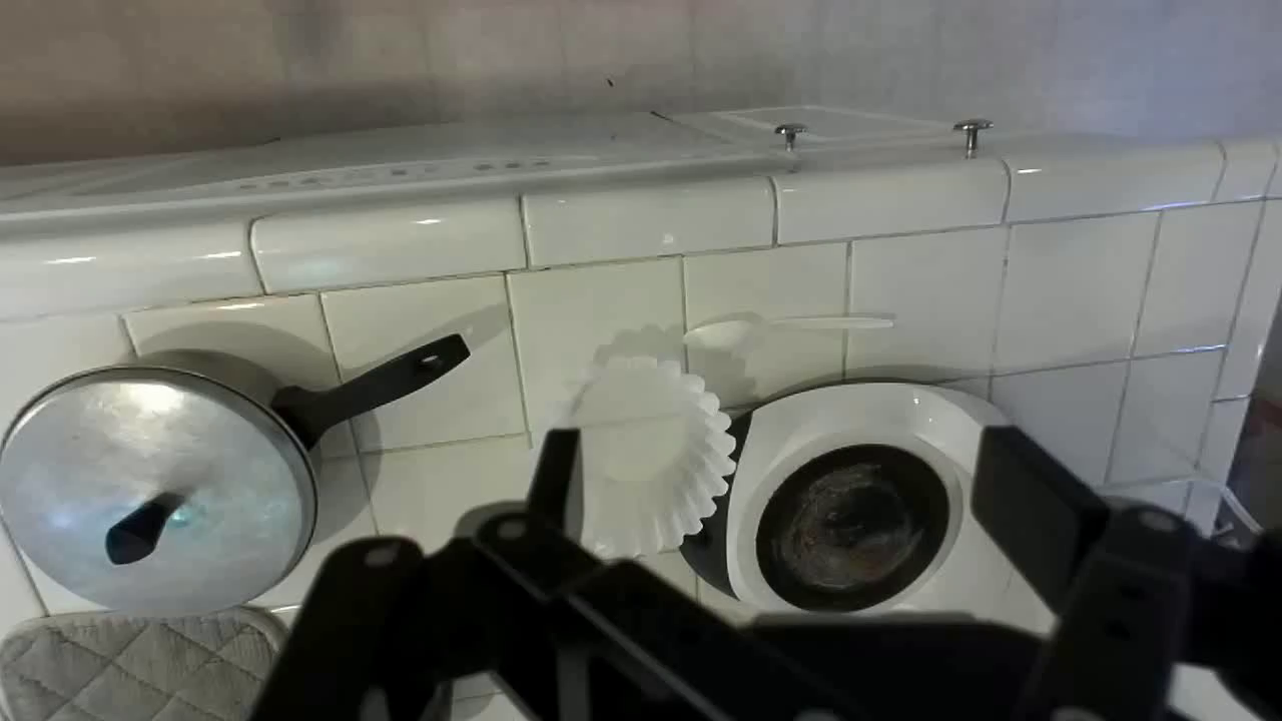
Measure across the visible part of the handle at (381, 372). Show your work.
Real span: about 10.8 cm
Edge pixels: (287, 423), (455, 333)
Span in pixels = sqrt((455 - 287)^2 + (423 - 333)^2) = 191 px
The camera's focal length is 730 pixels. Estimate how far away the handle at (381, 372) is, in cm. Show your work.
Distance = focal length * real span / span in pixels = 730 * 10.8 / 191 = 41.3 cm
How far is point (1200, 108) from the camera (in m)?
1.452
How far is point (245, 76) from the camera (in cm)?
121.7
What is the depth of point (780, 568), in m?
0.508
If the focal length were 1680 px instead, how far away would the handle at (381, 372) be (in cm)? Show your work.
Distance = focal length * real span / span in pixels = 1680 * 10.8 / 191 = 95.0 cm
